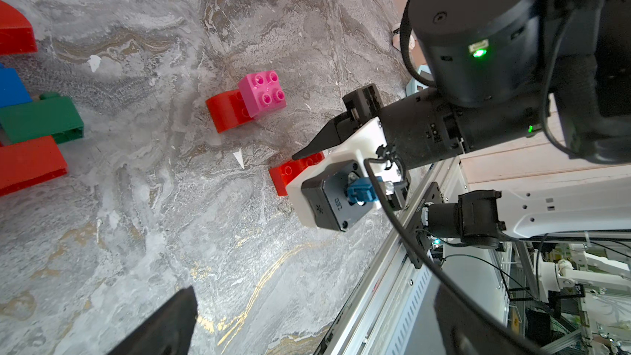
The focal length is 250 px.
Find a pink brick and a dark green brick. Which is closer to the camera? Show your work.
Pink brick: pixel (262, 93), depth ≈ 22.0 cm
Dark green brick: pixel (39, 120), depth ≈ 14.2 cm
Compare the depths: 14.2 < 22.0
Closer to the camera: dark green brick
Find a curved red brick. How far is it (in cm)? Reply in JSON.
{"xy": [225, 114], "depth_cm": 23.4}
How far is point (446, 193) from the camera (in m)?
0.600
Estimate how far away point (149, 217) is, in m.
0.195
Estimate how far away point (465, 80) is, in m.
0.135
